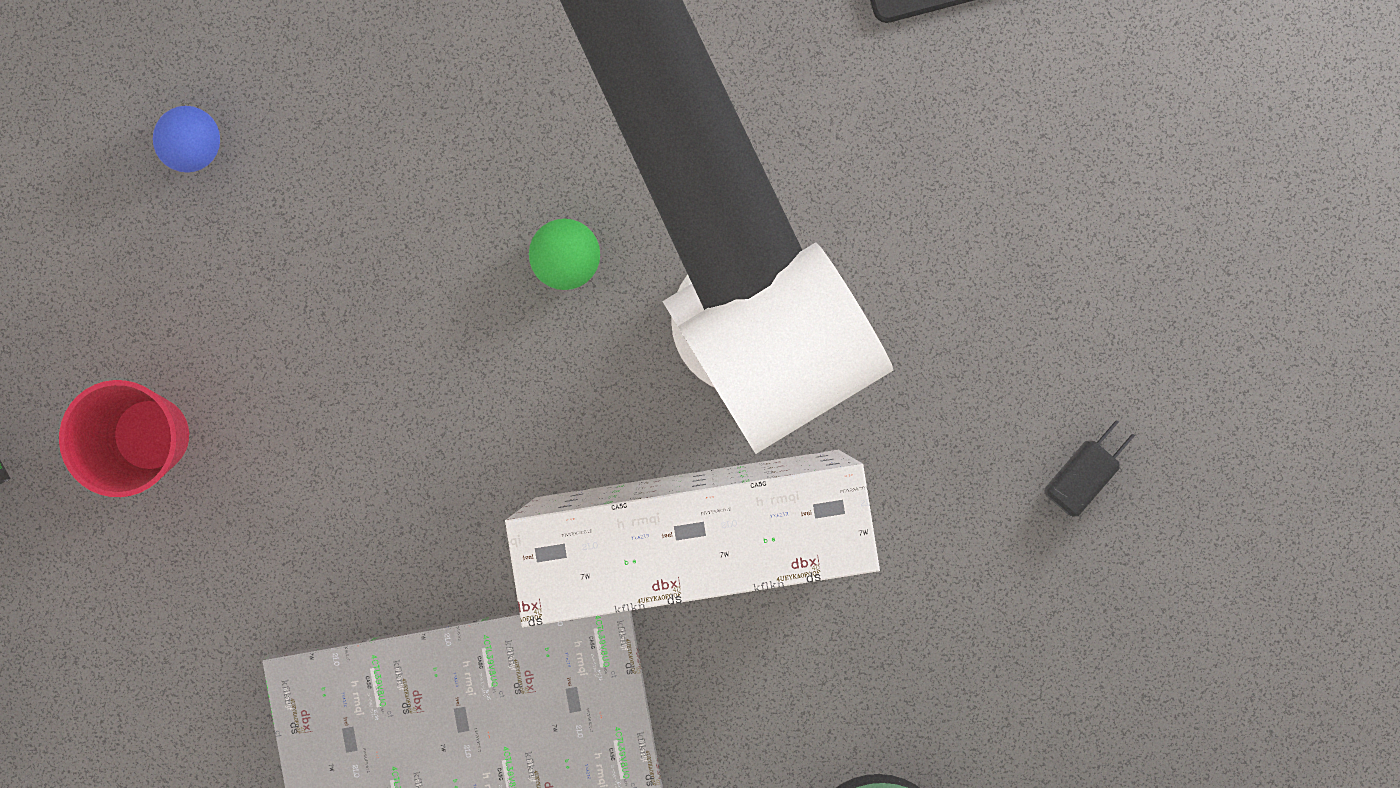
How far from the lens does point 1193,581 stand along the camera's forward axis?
177.1cm

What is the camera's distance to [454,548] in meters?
1.771

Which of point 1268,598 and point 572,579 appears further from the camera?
point 1268,598

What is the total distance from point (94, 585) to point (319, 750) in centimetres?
17.2

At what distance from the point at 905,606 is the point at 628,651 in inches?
6.75

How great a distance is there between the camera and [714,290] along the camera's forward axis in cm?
130.1

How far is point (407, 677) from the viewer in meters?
1.745

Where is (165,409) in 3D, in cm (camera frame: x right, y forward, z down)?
(-30.6, 167.1, 0.9)

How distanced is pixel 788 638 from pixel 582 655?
0.417ft

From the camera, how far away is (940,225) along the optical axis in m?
1.769

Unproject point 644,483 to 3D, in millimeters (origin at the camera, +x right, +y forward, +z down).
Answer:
(-33, 1713, 53)

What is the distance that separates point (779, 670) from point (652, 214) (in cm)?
28.7

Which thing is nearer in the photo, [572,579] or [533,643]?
[572,579]

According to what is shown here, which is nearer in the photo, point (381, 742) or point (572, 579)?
point (572, 579)

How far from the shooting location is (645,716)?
1.745 m

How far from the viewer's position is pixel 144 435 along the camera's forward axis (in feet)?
5.796

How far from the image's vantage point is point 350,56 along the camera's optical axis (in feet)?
5.803
